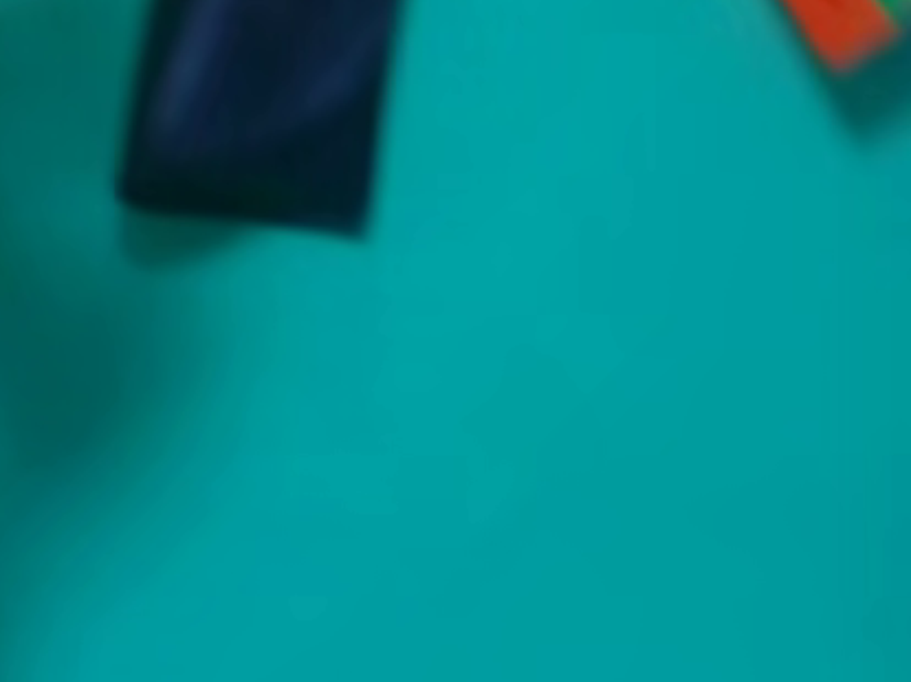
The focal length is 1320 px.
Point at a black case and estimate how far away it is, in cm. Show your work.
Pixel: (269, 58)
Edges: (147, 30), (386, 69)
Span in the image = √((386 − 147)² + (69 − 30)²) = 242 px
Physical span ≈ 6.3 cm
Distance from the camera = focal length × physical span / span in the image = 1320 × 6.3 / 242 = 34.4 cm
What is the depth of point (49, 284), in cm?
35.6
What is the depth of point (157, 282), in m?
0.362
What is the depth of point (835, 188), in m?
0.414
